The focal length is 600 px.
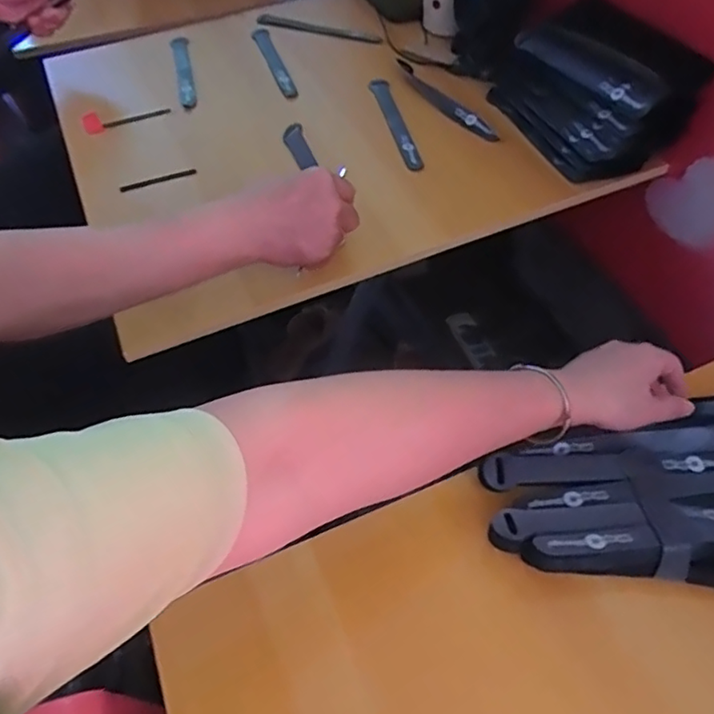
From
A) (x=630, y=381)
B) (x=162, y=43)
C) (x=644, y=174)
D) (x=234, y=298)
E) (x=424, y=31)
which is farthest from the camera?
(x=162, y=43)

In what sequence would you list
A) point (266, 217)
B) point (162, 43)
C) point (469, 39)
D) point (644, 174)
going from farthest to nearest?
point (162, 43) → point (469, 39) → point (644, 174) → point (266, 217)

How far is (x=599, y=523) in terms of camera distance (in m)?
0.419

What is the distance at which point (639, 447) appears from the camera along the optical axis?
45.7 cm

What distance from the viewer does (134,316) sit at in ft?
1.655

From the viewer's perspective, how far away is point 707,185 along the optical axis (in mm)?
647

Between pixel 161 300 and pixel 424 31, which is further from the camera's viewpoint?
pixel 424 31

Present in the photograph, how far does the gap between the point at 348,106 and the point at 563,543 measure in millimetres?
612

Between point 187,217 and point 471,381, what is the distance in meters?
0.265

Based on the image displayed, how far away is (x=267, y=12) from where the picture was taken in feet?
3.245

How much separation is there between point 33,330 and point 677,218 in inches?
26.60

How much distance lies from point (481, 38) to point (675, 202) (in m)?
0.327

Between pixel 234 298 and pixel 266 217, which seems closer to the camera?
pixel 266 217

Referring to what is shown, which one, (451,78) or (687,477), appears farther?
(451,78)

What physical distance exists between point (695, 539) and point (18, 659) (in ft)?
1.306

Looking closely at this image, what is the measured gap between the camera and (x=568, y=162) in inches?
26.33

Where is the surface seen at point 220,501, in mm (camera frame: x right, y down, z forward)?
(-55, 59, 242)

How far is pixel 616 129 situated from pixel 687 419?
337 millimetres

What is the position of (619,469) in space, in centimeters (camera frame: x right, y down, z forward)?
(19.6, 8.4, 44.5)

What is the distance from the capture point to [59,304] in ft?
1.504

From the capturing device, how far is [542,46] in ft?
2.273

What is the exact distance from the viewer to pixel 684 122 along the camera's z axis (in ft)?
2.092

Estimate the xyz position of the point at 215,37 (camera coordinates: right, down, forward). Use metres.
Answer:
(-0.219, -0.496, 0.925)
